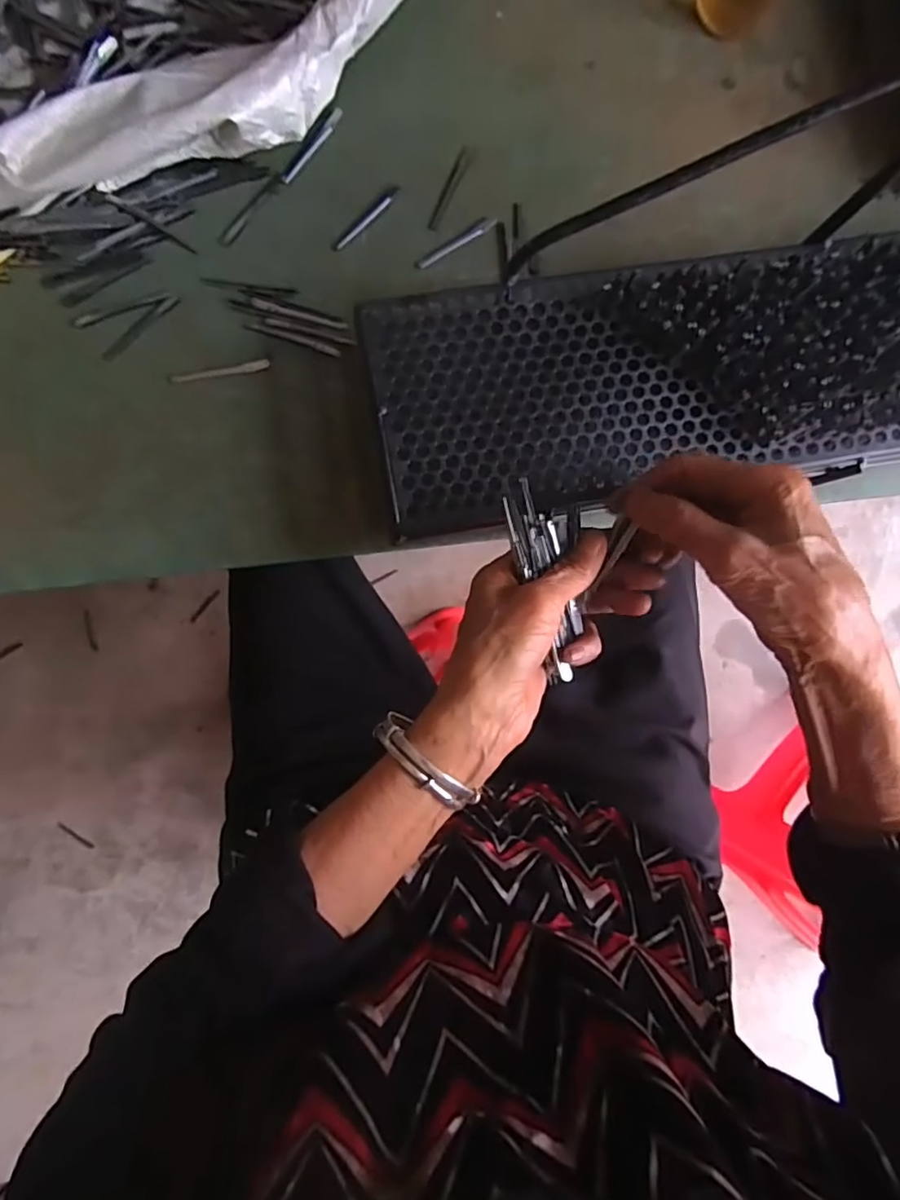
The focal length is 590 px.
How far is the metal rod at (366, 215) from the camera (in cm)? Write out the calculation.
Edge pixels: (334, 251), (398, 187)
Real span ≈ 6.5 cm
Span in pixels = √((398 - 334)² + (251 - 187)²) = 91 px
Depth = focal length × real span / span in pixels = 590 × 6.5 / 91 = 42.1 cm
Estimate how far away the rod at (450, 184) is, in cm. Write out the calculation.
Edge pixels: (469, 148), (428, 230)
Real span ≈ 6.6 cm
Span in pixels = √((469 - 428)² + (230 - 148)²) = 92 px
Depth = focal length × real span / span in pixels = 590 × 6.6 / 92 = 42.3 cm
